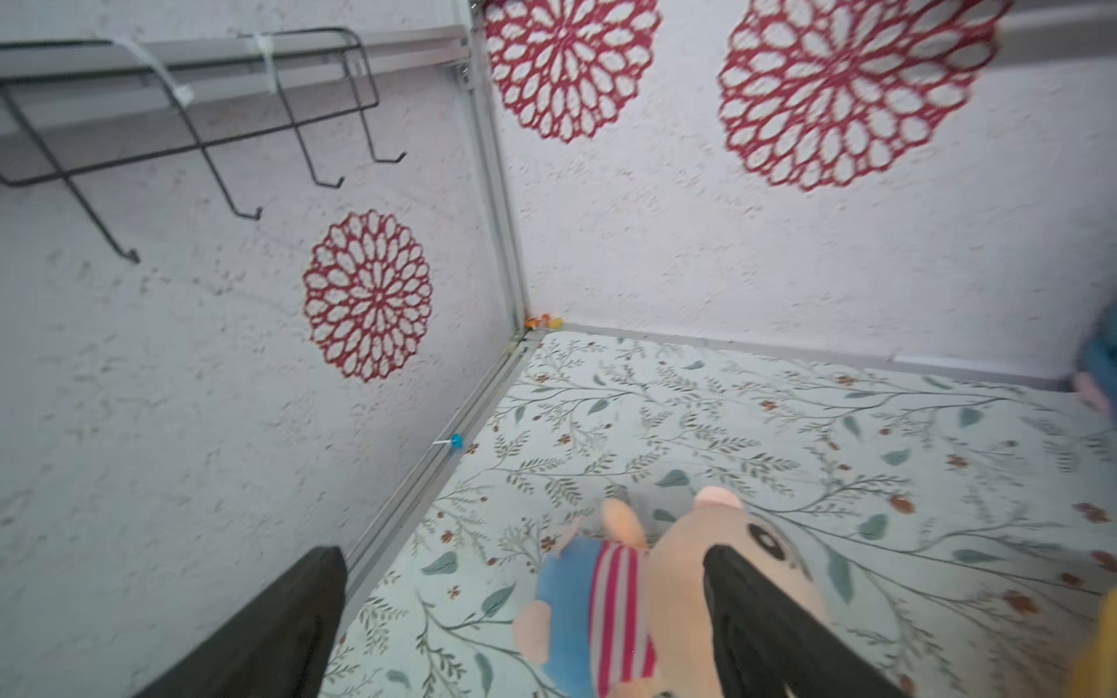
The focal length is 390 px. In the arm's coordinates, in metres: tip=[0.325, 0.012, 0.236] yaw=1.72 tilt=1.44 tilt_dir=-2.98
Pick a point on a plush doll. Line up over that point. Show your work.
Plush doll: at (604, 605)
Where the gripper would land: below the picture
Gap right in the picture ≈ 0.020 m
Gap up in the picture ≈ 0.057 m
Picture right, in the arm's axes = (cos(yaw), sin(yaw)) = (cos(1.72), sin(1.72)) = (-0.149, 0.989)
Picture up, in the arm's axes = (-sin(yaw), cos(yaw)) = (-0.989, -0.149)
Move = gap right · picture right + gap up · picture up = 0.020 · (-0.149, 0.989) + 0.057 · (-0.989, -0.149) = (-0.059, 0.011) m
New position = tip + move = (0.325, 0.012) + (-0.059, 0.011) = (0.266, 0.023) m
Length of the move = √((-0.059)² + 0.011²) = 0.060 m
Lined up already (within 0.02 m)? 0.060 ≥ 0.02, so no
